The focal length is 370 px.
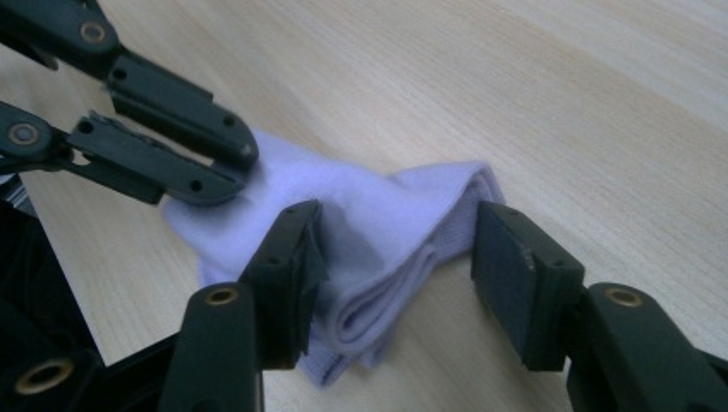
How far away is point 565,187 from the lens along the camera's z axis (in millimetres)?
111

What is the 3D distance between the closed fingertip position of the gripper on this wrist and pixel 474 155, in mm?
37

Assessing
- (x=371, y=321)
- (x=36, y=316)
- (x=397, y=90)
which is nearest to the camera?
(x=371, y=321)

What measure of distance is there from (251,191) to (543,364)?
0.246 feet

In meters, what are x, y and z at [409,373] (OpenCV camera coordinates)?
(0.013, 0.048, 0.106)

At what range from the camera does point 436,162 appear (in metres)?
0.124

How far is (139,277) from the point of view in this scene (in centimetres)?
13.9

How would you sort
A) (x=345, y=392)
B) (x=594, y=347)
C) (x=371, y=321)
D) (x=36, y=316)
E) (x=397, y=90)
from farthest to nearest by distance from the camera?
(x=36, y=316)
(x=397, y=90)
(x=345, y=392)
(x=371, y=321)
(x=594, y=347)

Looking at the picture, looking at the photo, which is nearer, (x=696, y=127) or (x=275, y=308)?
(x=275, y=308)

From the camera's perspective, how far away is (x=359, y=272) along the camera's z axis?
0.264ft

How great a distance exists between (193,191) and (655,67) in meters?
0.142

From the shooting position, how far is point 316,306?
8.0cm

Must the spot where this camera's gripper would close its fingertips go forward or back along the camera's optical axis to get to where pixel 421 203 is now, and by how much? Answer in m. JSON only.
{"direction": "back", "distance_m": 0.026}

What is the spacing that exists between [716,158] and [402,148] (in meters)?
0.089

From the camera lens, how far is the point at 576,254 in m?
0.105

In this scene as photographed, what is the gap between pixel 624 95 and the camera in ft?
0.379

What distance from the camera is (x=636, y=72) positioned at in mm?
117

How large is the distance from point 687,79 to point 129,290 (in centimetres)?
20.0

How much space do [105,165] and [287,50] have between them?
0.302 ft

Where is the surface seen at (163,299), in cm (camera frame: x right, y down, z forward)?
(-7.2, 3.4, 13.3)

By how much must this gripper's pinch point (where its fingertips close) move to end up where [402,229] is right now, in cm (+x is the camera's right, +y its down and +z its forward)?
(0.0, -0.1, -2.9)

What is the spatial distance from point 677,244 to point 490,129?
2.37 inches

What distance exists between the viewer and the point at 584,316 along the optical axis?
0.199 feet

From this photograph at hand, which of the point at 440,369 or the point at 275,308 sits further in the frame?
the point at 440,369

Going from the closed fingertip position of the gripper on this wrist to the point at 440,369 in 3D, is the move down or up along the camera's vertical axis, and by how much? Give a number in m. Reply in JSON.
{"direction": "down", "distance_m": 0.039}

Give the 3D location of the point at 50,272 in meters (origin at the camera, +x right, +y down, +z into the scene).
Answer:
(-0.227, 0.048, 0.269)
